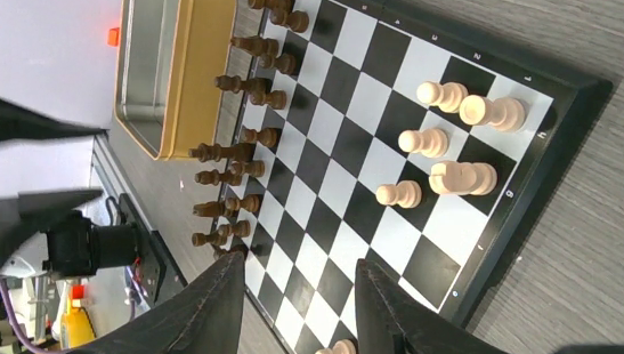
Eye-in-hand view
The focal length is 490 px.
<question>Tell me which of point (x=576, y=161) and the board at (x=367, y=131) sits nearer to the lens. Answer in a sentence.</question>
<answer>Pretty sure it's point (x=576, y=161).</answer>
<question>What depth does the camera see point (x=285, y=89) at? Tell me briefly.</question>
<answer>40 cm.</answer>
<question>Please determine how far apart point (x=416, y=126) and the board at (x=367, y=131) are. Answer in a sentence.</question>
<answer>My estimate is 4 cm.</answer>
